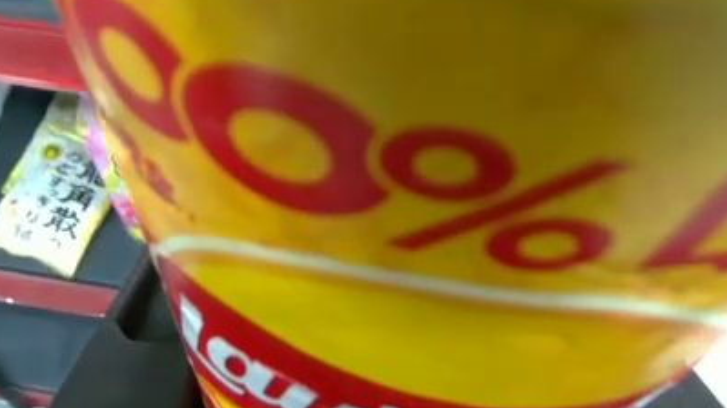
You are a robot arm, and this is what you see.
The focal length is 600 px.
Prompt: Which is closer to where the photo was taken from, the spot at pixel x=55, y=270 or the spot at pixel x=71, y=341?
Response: The spot at pixel x=55, y=270.

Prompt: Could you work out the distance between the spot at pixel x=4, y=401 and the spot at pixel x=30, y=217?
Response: About 548 mm.

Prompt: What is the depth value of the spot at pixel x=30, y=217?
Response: About 691 mm.

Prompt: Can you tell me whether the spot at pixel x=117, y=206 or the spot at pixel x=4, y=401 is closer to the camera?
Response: The spot at pixel x=117, y=206.

